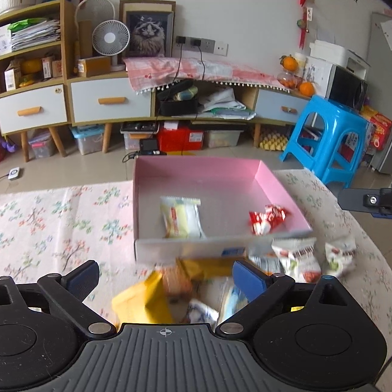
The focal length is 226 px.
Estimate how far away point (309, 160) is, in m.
0.96
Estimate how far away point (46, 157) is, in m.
1.06
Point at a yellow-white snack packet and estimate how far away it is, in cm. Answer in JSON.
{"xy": [181, 217], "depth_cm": 32.1}
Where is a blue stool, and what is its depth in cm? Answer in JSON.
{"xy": [329, 136], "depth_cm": 81.7}
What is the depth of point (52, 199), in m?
0.36
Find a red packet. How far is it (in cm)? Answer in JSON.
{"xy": [267, 219], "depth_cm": 31.1}
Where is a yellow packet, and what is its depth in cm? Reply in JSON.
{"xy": [142, 302], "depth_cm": 19.9}
